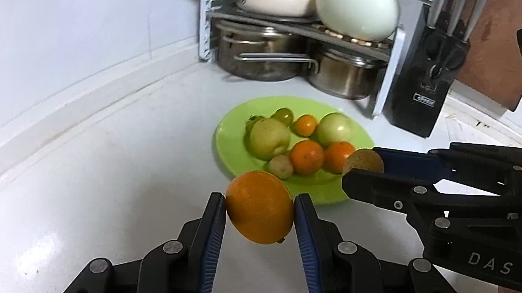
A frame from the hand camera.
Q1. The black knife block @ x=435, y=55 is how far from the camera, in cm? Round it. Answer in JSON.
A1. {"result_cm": 32}

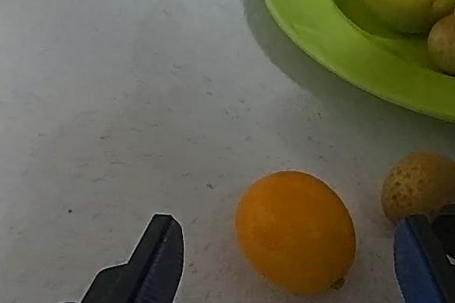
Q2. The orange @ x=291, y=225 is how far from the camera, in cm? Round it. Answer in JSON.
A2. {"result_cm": 13}

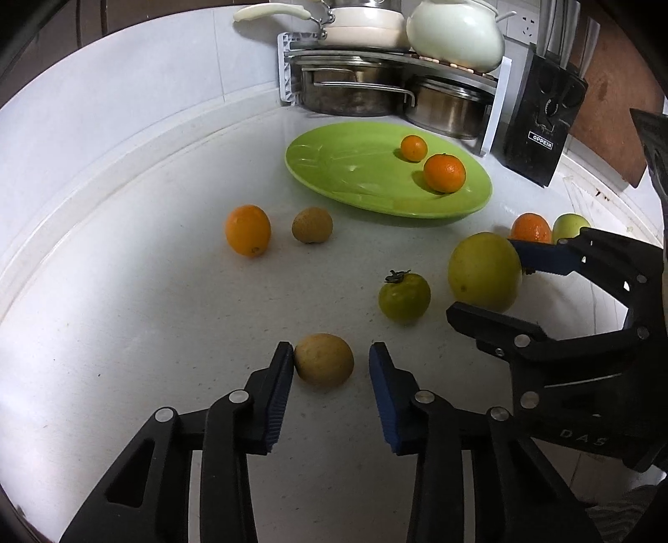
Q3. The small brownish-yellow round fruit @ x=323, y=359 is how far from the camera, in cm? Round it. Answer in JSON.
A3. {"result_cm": 11}

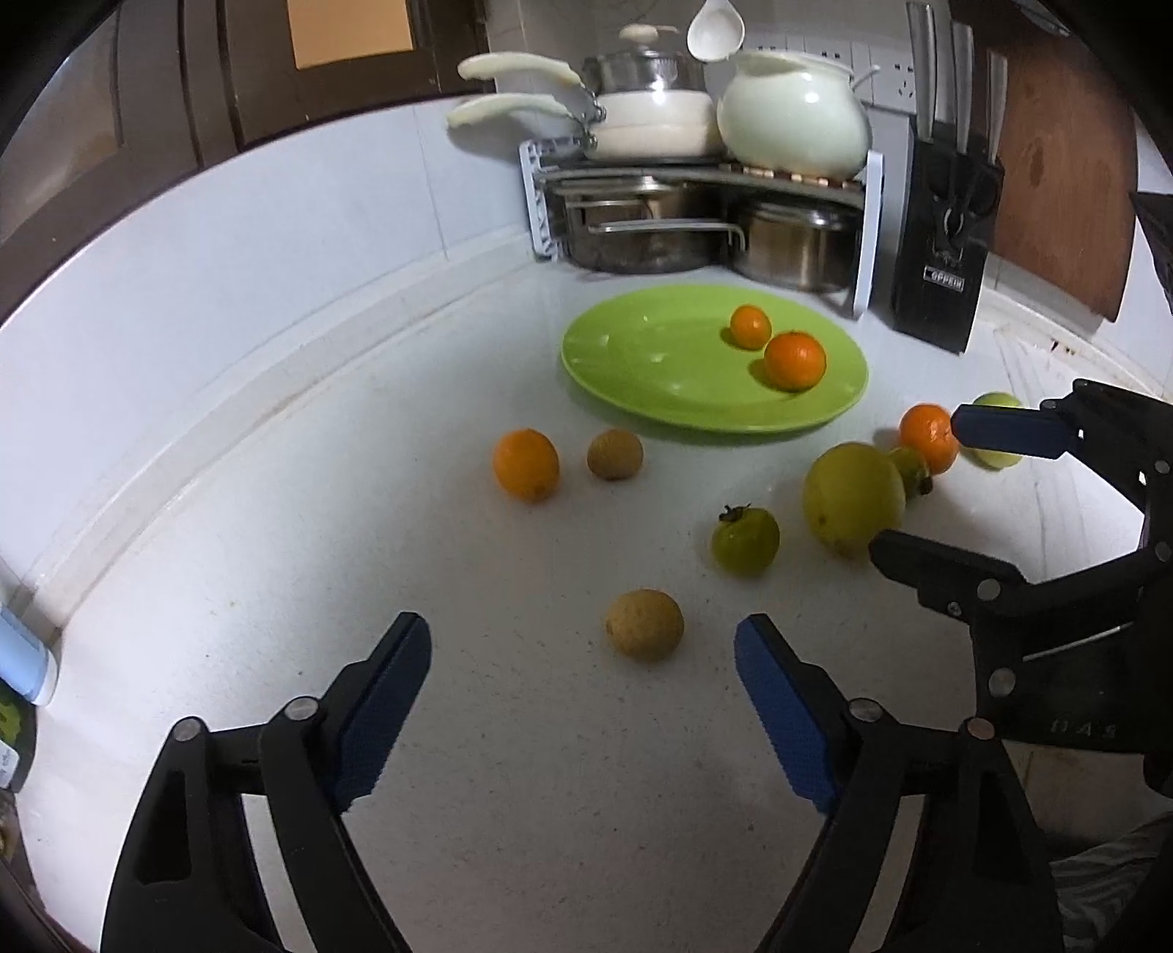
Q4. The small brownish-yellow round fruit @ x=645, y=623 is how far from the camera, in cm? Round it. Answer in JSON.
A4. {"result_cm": 15}

